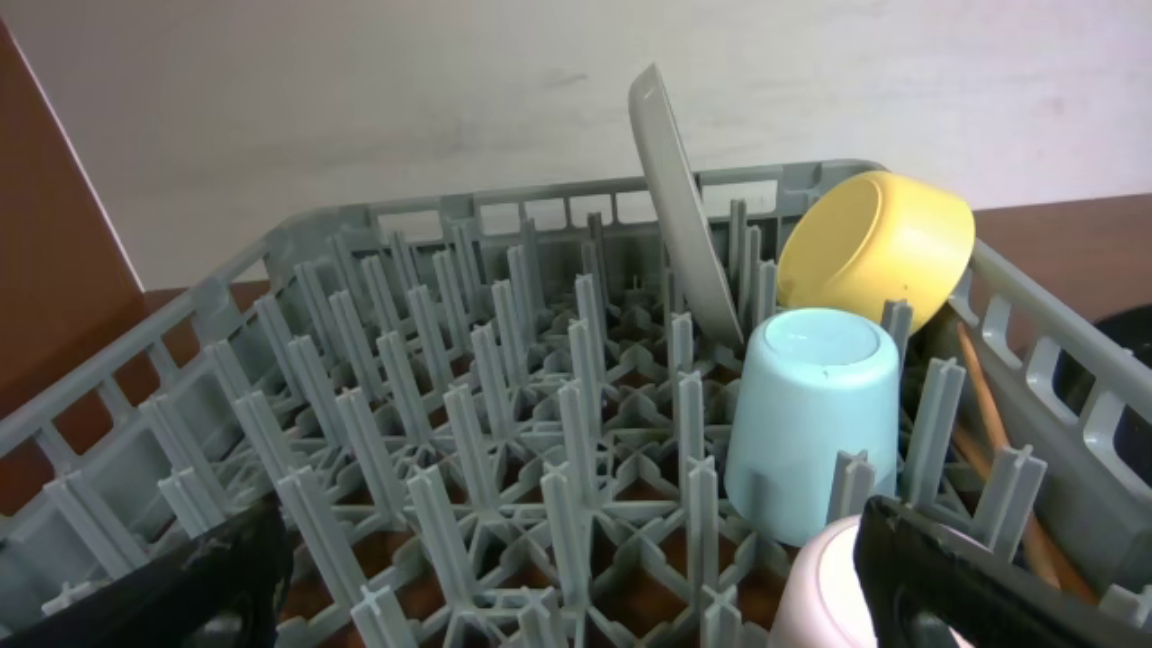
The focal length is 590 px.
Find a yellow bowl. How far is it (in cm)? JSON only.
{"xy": [882, 242], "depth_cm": 31.0}
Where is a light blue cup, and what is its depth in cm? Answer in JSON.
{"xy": [818, 407], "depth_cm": 22.1}
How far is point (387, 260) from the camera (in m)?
0.527
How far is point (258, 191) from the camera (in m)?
0.620
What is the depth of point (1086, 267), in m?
0.472
